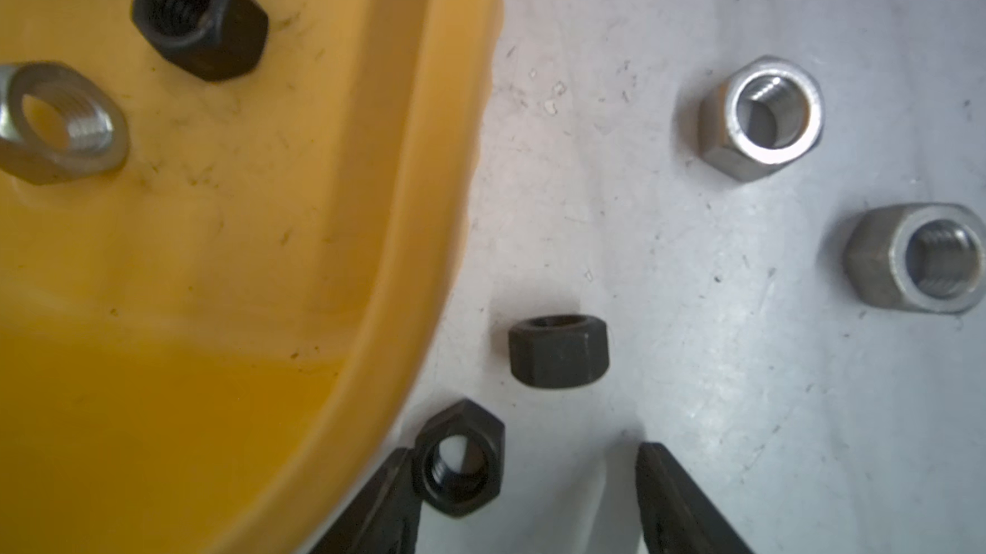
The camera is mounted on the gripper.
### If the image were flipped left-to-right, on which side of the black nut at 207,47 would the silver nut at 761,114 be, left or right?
Left.

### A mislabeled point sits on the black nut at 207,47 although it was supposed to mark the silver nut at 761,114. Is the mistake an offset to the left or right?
Left.

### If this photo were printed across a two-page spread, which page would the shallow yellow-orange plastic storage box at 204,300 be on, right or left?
Left.

